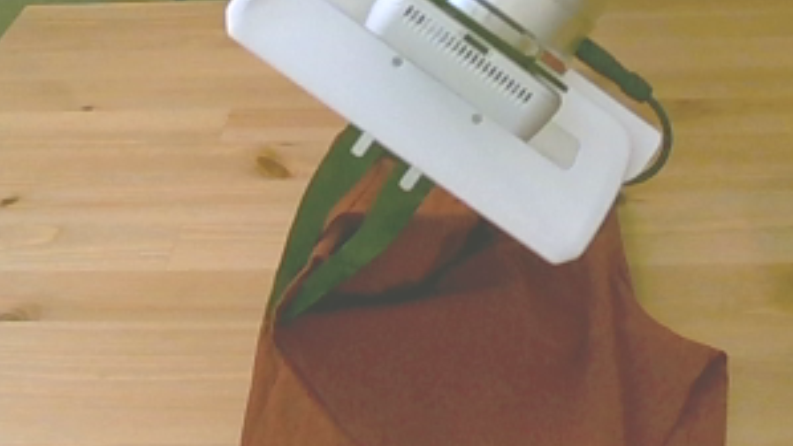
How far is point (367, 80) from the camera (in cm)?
48.1
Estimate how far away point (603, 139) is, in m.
0.49
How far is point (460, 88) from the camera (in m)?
0.48
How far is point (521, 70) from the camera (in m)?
0.49
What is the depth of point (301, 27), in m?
0.48
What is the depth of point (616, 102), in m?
0.49
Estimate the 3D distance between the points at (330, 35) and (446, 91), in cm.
6.0
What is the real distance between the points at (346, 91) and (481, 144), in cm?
6.7
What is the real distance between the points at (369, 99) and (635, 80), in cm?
12.8
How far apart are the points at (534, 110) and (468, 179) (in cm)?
4.5
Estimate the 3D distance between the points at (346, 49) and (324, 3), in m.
0.02
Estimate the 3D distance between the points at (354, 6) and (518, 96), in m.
0.09
